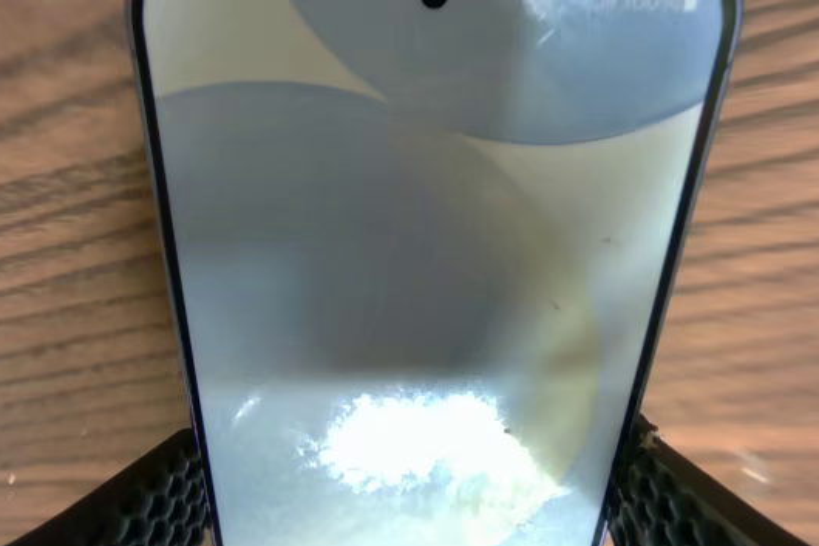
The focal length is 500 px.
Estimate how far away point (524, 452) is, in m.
0.087
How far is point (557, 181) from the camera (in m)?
0.071
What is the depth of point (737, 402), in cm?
11.7
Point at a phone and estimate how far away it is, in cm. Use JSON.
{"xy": [430, 155], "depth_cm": 7.1}
